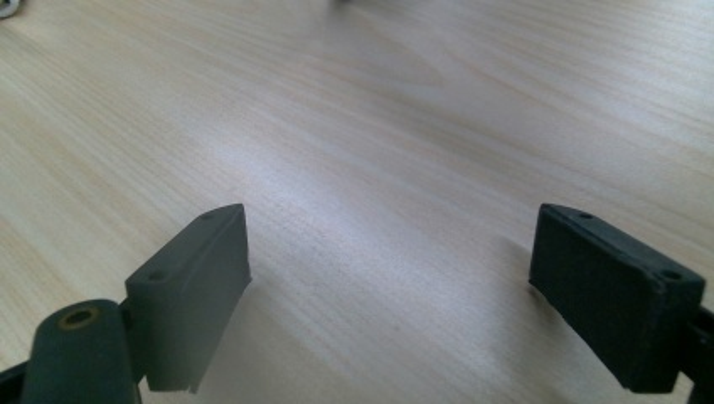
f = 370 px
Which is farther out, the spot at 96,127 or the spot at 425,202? the spot at 96,127
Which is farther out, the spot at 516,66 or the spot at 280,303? the spot at 516,66
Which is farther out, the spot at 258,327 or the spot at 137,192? the spot at 137,192
